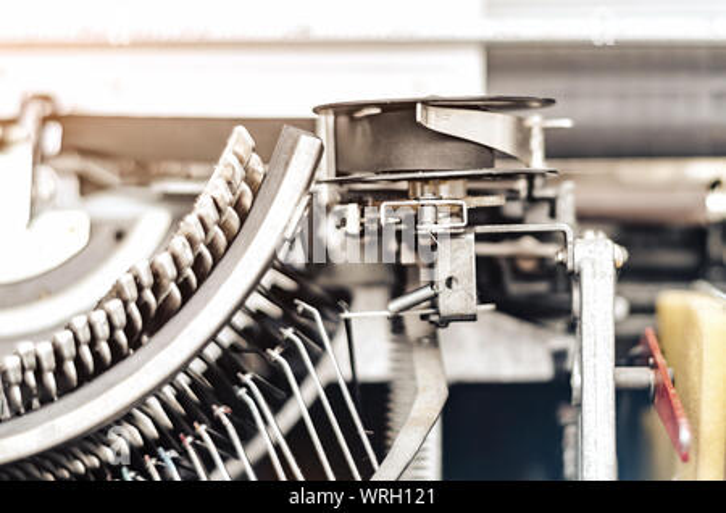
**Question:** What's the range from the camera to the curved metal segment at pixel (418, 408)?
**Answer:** ~0.280 metres.

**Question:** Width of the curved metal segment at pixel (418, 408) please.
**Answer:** ~0.006 metres.

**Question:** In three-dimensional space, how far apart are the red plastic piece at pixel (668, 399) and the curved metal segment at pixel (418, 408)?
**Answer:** ~0.052 metres.

